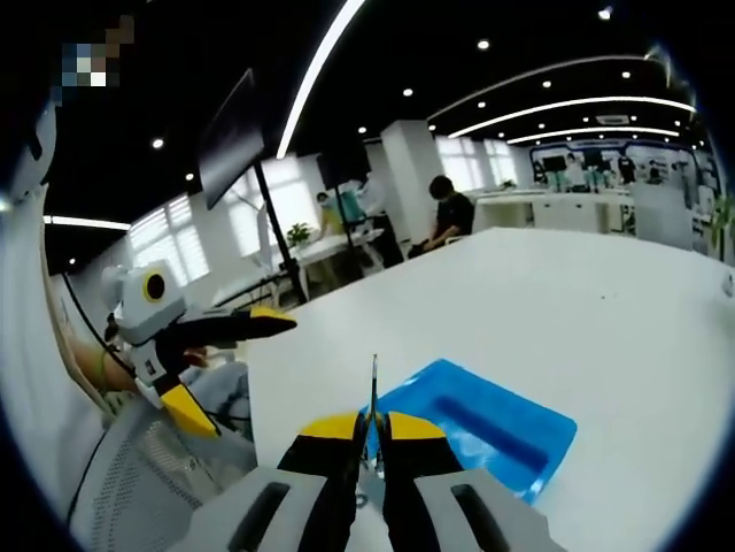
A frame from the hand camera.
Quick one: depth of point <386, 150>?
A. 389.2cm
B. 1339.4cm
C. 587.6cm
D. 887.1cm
A

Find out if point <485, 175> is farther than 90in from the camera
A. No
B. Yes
B

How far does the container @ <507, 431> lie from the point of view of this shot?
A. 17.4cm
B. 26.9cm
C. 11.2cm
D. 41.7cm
A

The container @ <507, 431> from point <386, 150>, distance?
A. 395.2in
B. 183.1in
B

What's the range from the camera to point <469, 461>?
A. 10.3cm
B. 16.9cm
B

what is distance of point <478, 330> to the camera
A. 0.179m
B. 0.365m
B

